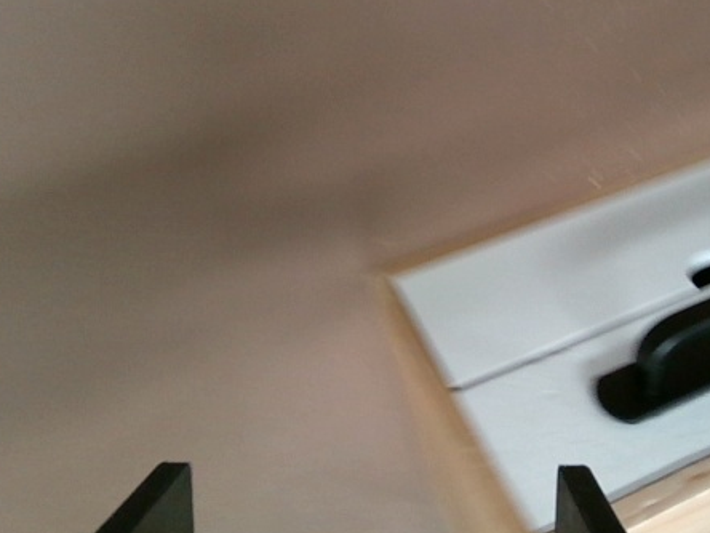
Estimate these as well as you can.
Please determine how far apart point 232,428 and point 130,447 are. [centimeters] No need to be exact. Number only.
6
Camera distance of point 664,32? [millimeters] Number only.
354
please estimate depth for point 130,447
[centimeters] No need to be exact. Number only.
41
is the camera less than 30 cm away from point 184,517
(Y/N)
Y
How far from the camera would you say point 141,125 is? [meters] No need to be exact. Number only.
0.31
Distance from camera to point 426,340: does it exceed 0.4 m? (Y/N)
N
